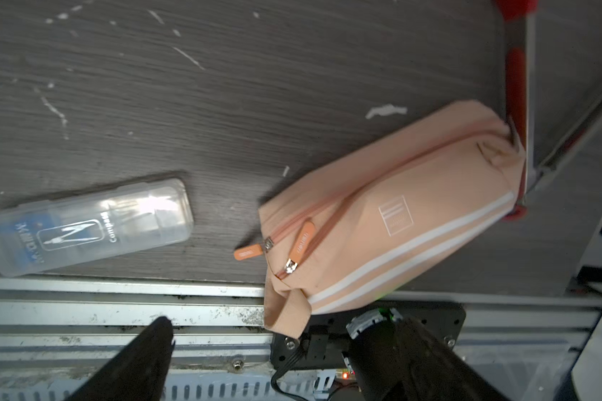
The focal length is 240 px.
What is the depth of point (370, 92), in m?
0.18
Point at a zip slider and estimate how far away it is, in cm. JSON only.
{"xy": [306, 233], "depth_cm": 17.4}
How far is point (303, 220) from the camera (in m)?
0.18
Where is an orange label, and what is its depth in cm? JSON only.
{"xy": [244, 253], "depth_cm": 19.0}
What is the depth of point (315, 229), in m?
0.18
